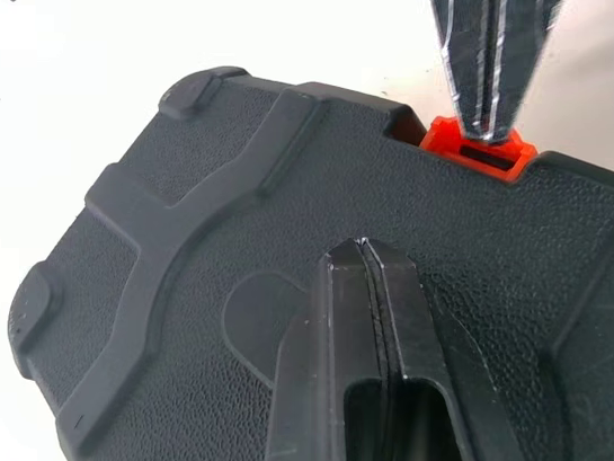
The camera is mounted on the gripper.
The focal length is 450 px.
In this picture, how far from the camera is the shut black tool case at <192, 298> in cm?
Answer:
Approximately 11.8cm
Could you check which is nearer to the camera, the spot at <248, 374> or the spot at <592, 74>?
Answer:
The spot at <248, 374>
Estimate the distance from the camera to the spot at <242, 411>. (in cm)
Answer:
Approximately 10.0cm
Measure the spot at <278, 245> to the shut black tool case at <192, 298>, straight line. (in cm)
Answer:
Approximately 2.7cm
